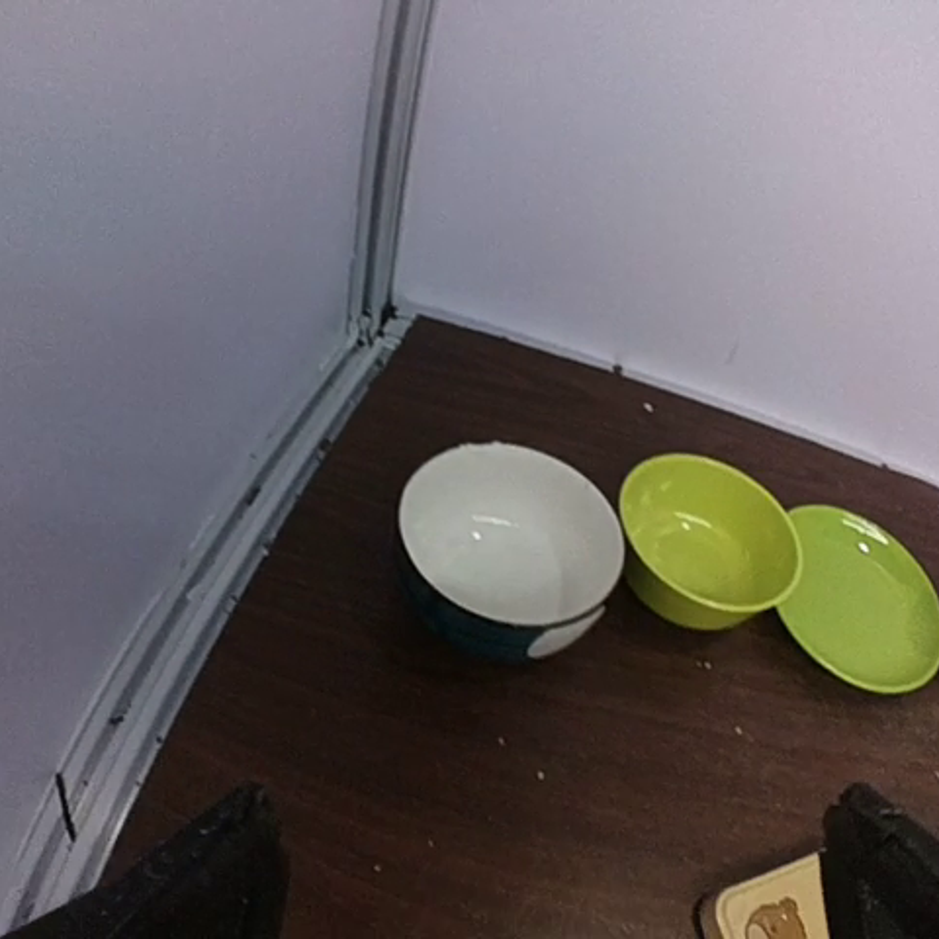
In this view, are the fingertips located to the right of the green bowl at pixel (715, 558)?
nope
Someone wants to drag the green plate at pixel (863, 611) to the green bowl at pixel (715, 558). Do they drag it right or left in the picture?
left
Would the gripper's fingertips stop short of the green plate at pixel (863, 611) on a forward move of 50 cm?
nope
